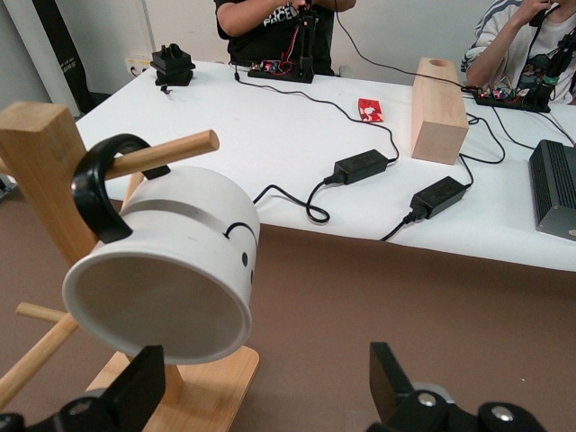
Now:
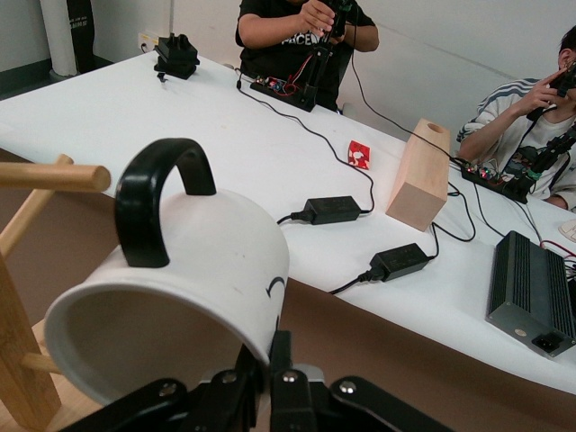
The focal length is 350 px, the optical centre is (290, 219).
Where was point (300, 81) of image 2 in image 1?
[293, 56]
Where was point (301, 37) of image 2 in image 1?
[280, 13]
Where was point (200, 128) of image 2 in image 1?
[216, 126]
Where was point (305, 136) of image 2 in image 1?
[314, 106]
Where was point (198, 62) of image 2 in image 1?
[193, 66]
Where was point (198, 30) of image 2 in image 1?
[180, 38]
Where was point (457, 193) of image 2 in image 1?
[476, 119]
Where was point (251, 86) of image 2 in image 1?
[249, 75]
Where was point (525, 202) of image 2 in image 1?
[548, 110]
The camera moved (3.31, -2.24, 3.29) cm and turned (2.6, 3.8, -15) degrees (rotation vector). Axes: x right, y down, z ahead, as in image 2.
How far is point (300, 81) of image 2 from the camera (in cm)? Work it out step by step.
In image 1: (293, 56)
Lens distortion: small
Corrected for the turn = (293, 56) rotated by (-2.6, -3.8, 15) degrees = (309, 78)
Disparity in x = 309 - 300 = 9 px, too small to triangulate
Estimated depth: about 106.2 cm
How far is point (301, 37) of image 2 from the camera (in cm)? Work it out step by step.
In image 1: (280, 13)
Lens distortion: small
Corrected for the turn = (280, 13) rotated by (-2.6, -3.8, 15) degrees = (308, 35)
Disparity in x = 308 - 301 = 7 px, too small to triangulate
Estimated depth: about 116.4 cm
